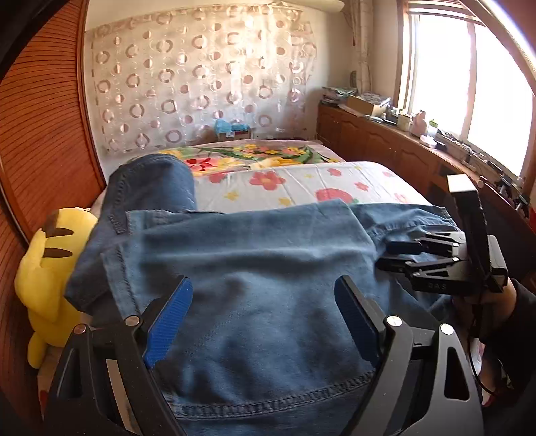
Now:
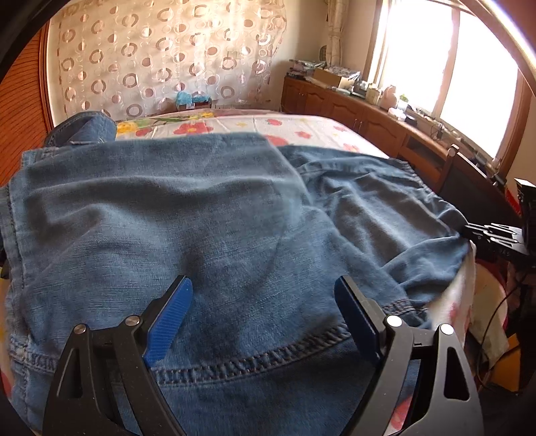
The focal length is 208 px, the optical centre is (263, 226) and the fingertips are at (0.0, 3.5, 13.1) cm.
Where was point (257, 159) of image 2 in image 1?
[344, 228]
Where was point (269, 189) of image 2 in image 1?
[359, 257]
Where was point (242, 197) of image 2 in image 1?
[342, 264]
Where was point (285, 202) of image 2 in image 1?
[368, 267]
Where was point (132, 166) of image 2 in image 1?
[253, 238]
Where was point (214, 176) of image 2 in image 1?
[318, 245]
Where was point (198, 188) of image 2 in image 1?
[313, 258]
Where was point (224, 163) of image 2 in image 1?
[323, 233]
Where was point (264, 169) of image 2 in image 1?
[350, 238]
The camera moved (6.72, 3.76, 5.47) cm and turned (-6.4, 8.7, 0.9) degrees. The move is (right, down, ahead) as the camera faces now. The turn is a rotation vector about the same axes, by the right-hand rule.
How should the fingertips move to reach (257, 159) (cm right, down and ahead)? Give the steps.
Match in image 1: (344, 228)
Lens distortion: too large to triangulate
Depth by eye ≈ 19.1 cm
Right of the camera ≈ -0.6 cm
Down from the camera ≈ -6.3 cm
Offset = (right, down, depth) - fingertips = (-0.6, -6.3, 19.1) - (0.0, 3.5, 13.1) = (-0.6, -9.8, 6.0) cm
Between the fingers? no
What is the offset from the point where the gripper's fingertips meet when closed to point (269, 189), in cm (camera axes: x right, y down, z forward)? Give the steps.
Match in image 1: (359, 257)
Lens distortion: too large to triangulate
Depth by eye ≈ 16.8 cm
Right of the camera = (x - centre x) * depth / focal length = (269 - 263) * 16.8 / 208 = 0.5 cm
Down from the camera = (y - centre y) * depth / focal length = (189 - 226) * 16.8 / 208 = -3.0 cm
Offset = (right, down, depth) - fingertips = (0.5, -3.0, 16.8) - (0.0, 3.5, 13.1) = (0.5, -6.5, 3.7) cm
Between the fingers? no
